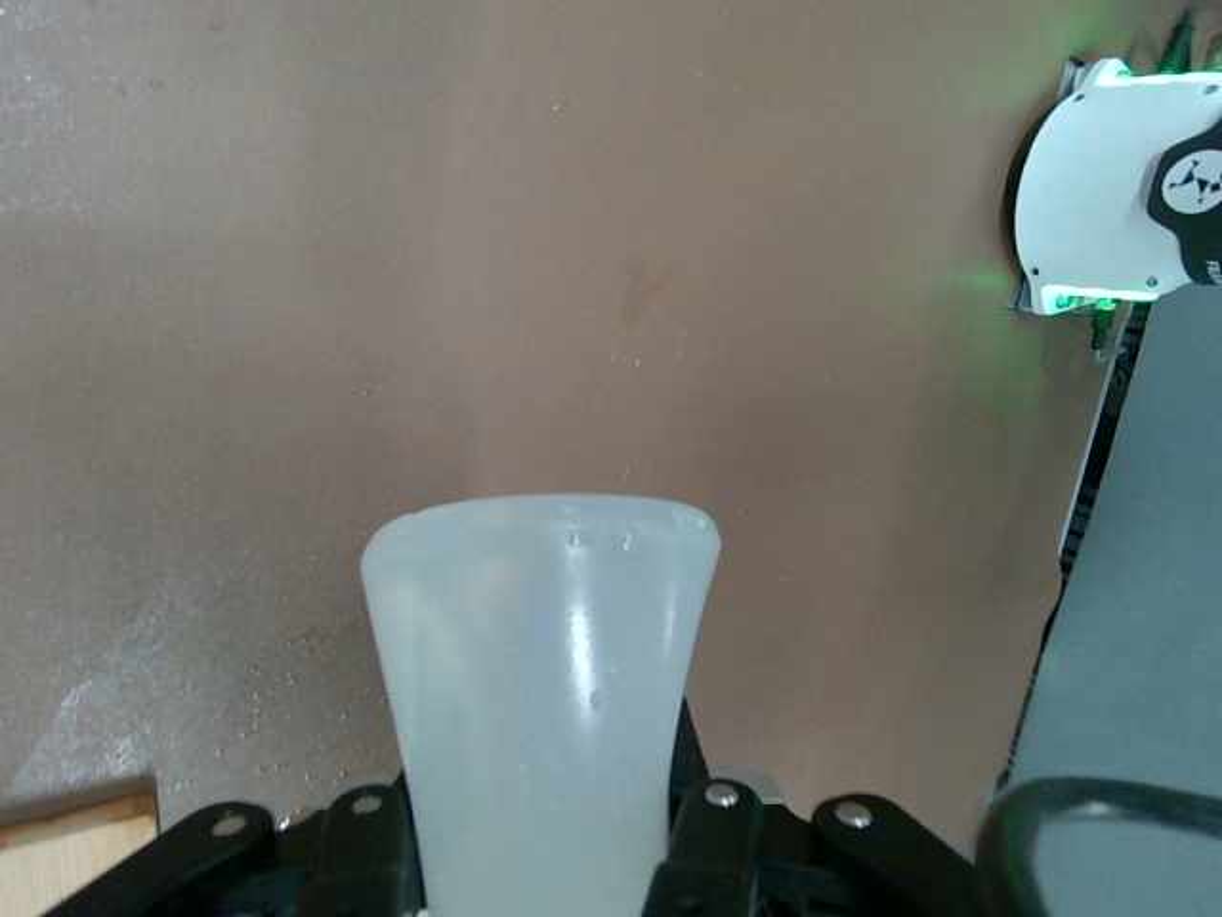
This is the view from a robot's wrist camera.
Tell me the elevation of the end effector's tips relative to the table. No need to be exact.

0.23 m

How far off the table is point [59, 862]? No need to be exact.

0.02 m

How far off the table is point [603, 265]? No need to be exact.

0.00 m

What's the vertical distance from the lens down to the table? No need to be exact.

0.35 m

